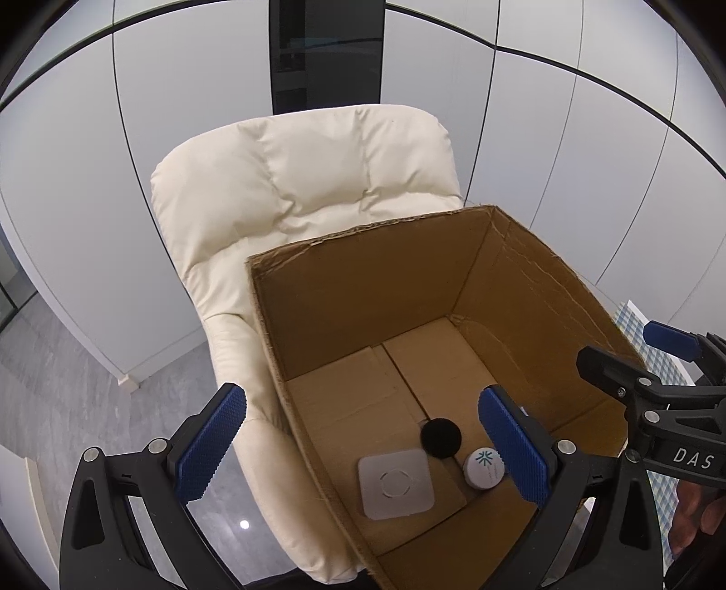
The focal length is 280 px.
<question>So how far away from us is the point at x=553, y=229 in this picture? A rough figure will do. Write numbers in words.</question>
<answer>One thousand one hundred twenty-six millimetres</answer>
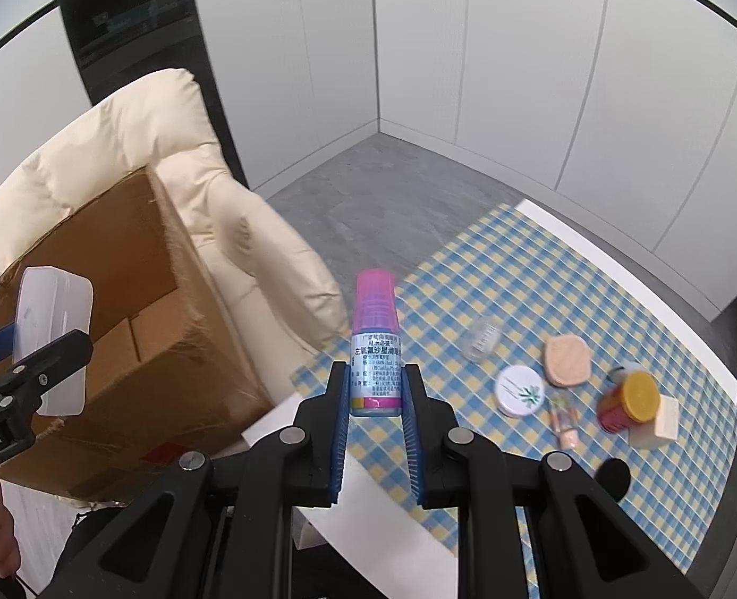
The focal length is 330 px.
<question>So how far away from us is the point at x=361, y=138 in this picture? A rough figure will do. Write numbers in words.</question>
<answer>One thousand four hundred thirty-two millimetres</answer>
